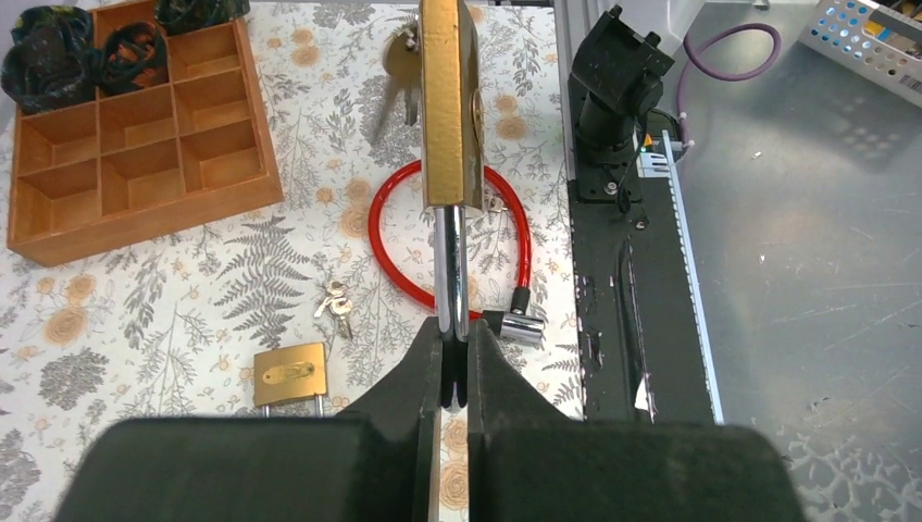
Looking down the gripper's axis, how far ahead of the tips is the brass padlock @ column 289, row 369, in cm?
About 12.4 cm, forward only.
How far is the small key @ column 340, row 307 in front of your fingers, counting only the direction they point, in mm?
About 193 mm.
